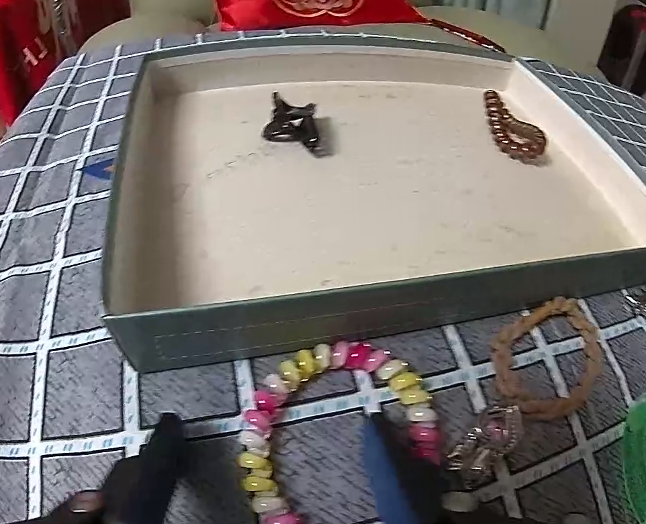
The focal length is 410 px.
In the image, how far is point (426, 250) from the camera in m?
0.174

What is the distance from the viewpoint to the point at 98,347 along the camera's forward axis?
0.437ft

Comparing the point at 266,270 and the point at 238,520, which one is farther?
the point at 266,270

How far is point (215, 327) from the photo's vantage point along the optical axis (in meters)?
0.115

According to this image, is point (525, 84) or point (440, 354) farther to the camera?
point (525, 84)

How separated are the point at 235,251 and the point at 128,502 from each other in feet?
0.361

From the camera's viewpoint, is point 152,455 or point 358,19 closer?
point 152,455

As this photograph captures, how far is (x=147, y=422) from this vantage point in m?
0.117

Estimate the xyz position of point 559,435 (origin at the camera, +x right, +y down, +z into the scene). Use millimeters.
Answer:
(90, 60, 126)

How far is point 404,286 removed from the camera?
0.121 m

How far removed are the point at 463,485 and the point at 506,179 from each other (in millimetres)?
169

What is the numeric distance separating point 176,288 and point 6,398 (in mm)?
80

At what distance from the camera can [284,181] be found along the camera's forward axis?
194mm

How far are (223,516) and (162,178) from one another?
0.512ft

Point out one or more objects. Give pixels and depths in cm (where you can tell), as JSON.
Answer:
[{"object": "brown coil tie", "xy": [514, 135]}, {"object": "grey tray", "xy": [403, 320], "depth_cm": 13.9}, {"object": "small silver charm", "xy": [483, 447], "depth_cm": 12.0}]

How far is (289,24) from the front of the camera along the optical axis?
66.5cm

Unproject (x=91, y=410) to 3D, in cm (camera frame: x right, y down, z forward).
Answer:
(-7.8, 4.9, 11.8)

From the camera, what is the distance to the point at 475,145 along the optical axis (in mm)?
239
